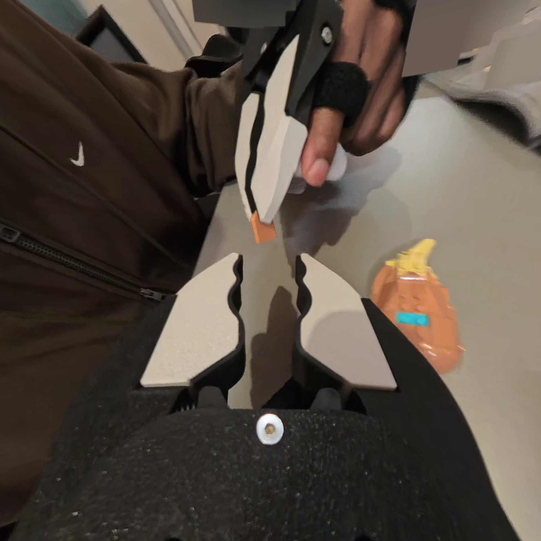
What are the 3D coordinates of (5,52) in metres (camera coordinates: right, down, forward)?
(-0.217, -0.178, 0.185)

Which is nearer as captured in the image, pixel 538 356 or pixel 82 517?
pixel 82 517

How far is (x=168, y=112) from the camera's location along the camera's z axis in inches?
12.24

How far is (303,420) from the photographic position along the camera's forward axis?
0.169 ft

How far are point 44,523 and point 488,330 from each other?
0.205 metres

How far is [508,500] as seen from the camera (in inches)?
4.33

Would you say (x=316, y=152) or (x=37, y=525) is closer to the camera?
(x=37, y=525)

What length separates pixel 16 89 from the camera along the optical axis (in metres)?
0.184

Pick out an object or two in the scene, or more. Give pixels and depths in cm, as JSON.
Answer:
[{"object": "orange lego model", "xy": [421, 316], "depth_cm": 13.4}]

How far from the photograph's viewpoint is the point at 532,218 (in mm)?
160

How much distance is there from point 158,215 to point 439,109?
34.1cm

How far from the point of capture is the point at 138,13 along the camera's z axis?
2.036 meters

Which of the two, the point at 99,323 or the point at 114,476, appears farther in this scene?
the point at 99,323

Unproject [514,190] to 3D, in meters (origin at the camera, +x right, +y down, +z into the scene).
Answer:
(0.187, -0.061, 0.174)

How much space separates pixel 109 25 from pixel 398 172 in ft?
2.433

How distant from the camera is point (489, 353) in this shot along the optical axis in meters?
0.138

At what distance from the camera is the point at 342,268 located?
206 mm

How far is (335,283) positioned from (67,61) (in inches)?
13.07
